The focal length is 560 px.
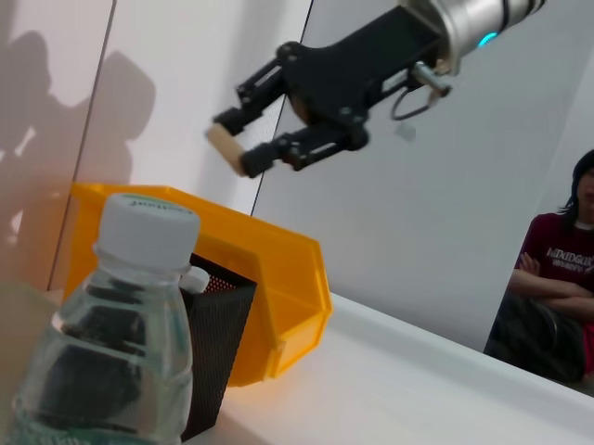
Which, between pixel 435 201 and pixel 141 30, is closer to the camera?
pixel 141 30

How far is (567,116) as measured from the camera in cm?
75.3

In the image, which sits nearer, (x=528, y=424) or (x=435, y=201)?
(x=528, y=424)

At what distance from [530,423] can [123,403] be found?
516 millimetres

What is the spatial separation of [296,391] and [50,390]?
1.108 ft

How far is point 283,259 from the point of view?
21.68 inches

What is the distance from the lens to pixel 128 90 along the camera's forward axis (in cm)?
54.7

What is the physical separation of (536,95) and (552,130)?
0.050m

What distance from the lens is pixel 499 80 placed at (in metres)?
0.772

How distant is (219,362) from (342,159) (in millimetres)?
523

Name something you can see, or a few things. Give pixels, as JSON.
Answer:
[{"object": "seated person", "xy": [557, 278]}, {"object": "tan eraser", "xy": [225, 147]}]

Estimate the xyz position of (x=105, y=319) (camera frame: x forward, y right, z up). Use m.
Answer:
(0.184, -0.060, -0.030)

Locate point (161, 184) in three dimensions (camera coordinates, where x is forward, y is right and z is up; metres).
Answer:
(0.651, -0.148, 0.046)

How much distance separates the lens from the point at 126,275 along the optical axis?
18.3cm

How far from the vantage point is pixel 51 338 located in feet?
0.609

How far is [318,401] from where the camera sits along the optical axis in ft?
1.607

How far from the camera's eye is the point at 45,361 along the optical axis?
0.602 feet
